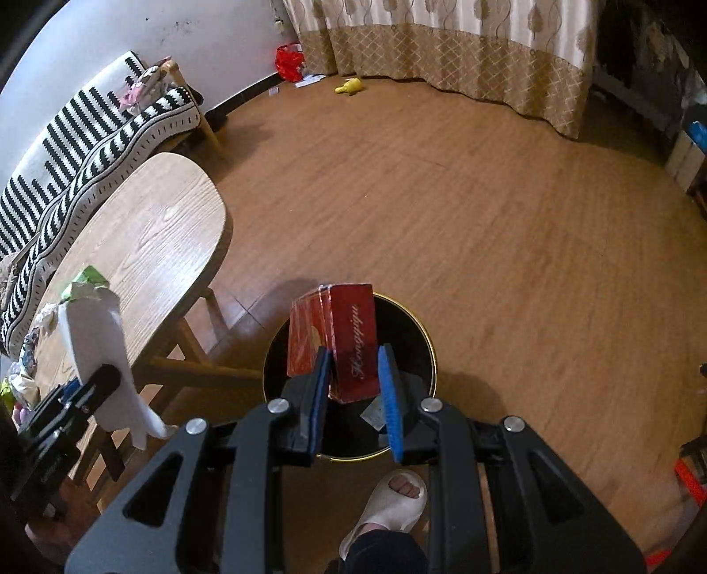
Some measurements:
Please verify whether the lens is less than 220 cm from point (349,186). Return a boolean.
true
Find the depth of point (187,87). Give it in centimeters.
79.0 cm
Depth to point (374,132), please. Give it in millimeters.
1063 mm
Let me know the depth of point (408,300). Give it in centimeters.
67.2 cm
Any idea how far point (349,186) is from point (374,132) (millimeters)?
386 mm
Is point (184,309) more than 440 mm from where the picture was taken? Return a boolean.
false
